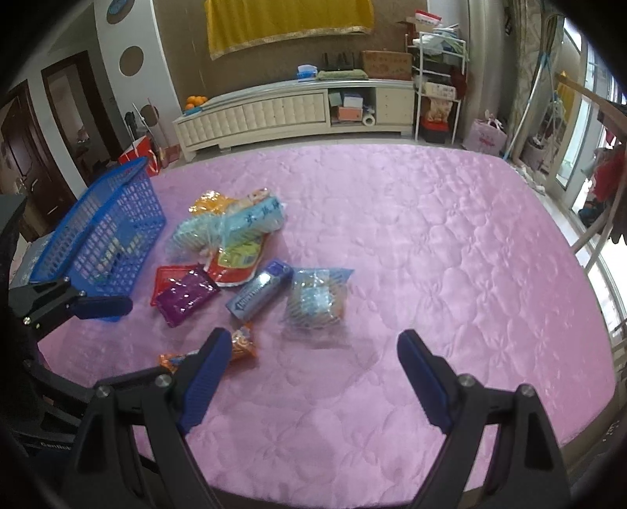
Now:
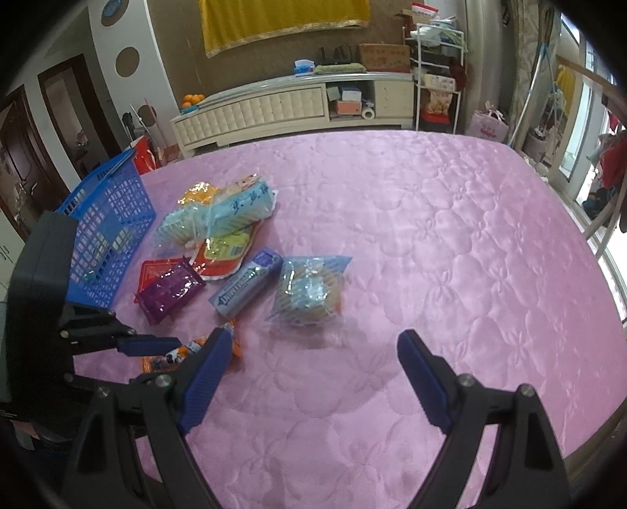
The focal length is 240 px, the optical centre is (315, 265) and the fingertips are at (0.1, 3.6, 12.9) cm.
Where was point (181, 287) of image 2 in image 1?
[198, 292]
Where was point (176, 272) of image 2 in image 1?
[191, 278]
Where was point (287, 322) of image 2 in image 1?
[297, 326]
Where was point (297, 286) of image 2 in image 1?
[306, 294]
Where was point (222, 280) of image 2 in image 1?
[237, 287]
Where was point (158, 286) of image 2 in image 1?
[174, 290]
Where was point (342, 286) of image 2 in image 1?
[345, 294]
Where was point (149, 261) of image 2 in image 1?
[164, 267]
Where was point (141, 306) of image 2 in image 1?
[159, 309]
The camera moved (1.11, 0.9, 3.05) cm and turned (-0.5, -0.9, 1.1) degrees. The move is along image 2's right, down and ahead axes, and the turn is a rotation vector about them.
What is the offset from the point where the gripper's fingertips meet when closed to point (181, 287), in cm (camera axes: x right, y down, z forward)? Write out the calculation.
Same point in image 1: (198, 292)
Lens distortion: too large to triangulate
Estimated depth ≈ 22.9 cm
Right of the camera ≈ -14.4 cm
Down from the camera ≈ 2.3 cm
From the fingertips = (right, down, depth) − fingertips = (-14.4, 2.3, 22.9) − (0.1, 3.6, 12.9) = (-14.5, -1.3, 10.0) cm
Is that point where the fingertips would close? no
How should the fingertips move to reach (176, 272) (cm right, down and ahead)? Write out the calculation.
Same point in image 1: (191, 278)
Lens distortion: too large to triangulate
Estimated depth ≈ 23.9 cm
Right of the camera ≈ -15.7 cm
Down from the camera ≈ 0.8 cm
From the fingertips = (right, down, depth) − fingertips = (-15.7, 0.8, 23.9) − (0.1, 3.6, 12.9) = (-15.8, -2.8, 11.0) cm
Is that point where the fingertips would close? no
